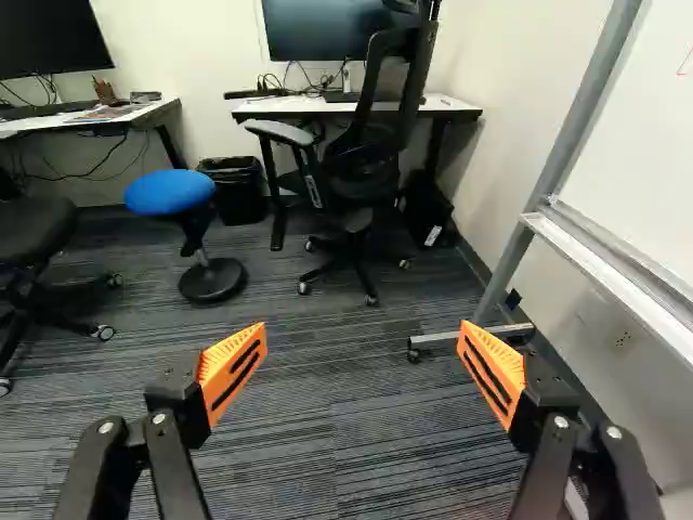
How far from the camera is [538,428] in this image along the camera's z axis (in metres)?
0.104

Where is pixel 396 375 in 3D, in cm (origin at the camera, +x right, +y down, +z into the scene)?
(16.0, 41.1, 102.0)

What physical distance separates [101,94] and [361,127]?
1.593 metres

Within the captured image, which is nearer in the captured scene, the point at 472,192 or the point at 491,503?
the point at 491,503

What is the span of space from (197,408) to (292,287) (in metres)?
1.300

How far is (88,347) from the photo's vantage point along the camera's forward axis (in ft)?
3.561

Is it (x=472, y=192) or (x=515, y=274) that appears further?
(x=472, y=192)

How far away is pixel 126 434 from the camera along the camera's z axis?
10.0 cm

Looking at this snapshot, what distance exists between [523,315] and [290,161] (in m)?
1.693

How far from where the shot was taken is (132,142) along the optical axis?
5.352 ft

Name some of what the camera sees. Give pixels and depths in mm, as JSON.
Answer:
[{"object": "white wall", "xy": [205, 43], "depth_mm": 1354}]

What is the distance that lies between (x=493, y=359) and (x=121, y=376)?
4.464 feet

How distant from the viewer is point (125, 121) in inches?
42.08

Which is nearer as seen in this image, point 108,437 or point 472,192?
point 108,437

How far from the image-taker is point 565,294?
3.096 ft

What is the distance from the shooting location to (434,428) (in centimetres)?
87.7

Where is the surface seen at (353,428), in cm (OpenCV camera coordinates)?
(-1.0, 53.3, 87.3)

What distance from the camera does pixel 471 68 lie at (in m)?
1.404
